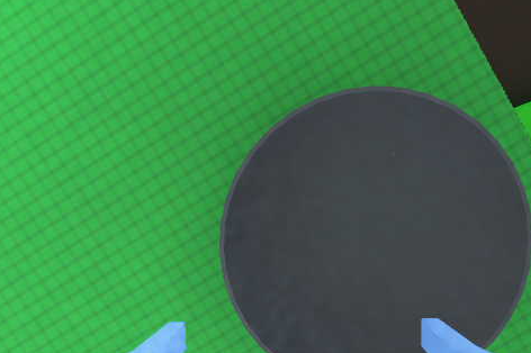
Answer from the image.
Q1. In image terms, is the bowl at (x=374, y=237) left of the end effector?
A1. Nope.

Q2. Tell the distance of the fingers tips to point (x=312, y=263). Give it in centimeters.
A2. 13.2

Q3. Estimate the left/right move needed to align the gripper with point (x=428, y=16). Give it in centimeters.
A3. 9.9 right

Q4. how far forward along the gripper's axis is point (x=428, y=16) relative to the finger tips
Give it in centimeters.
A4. 13.1

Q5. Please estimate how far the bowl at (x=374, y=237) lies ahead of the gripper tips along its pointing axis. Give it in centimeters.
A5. 13.2

